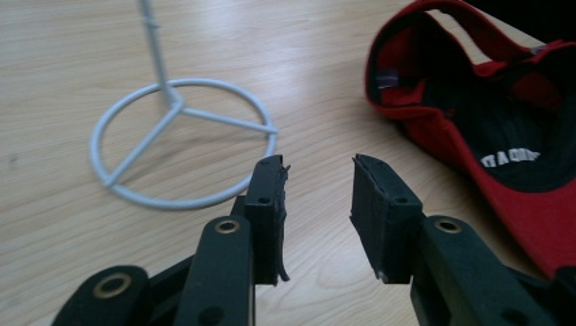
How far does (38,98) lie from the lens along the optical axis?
241 mm

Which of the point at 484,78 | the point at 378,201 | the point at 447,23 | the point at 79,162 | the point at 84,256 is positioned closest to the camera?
the point at 378,201

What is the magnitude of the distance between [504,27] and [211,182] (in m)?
0.508

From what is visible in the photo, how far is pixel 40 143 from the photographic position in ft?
0.700

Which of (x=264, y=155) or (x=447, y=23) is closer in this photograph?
(x=264, y=155)

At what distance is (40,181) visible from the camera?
194 mm

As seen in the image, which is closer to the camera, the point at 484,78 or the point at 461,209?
the point at 461,209

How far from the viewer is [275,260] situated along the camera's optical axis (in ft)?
0.256

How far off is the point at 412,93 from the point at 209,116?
0.639 feet

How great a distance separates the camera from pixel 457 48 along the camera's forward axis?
0.257 metres

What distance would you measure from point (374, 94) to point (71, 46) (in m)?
0.296

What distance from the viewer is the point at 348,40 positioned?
0.365 metres

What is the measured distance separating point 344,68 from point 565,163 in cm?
21.3

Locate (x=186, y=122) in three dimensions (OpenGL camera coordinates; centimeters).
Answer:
(-8.4, 3.3, -24.3)

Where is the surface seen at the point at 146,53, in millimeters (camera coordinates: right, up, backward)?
(-144, 111, -297)

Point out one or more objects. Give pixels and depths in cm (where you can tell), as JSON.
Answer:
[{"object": "wooden desk", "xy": [60, 61], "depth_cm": 27.4}, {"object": "white wire stand", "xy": [177, 112]}, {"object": "red cap", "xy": [468, 143]}]

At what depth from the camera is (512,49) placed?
0.248 metres

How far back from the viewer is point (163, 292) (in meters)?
0.063
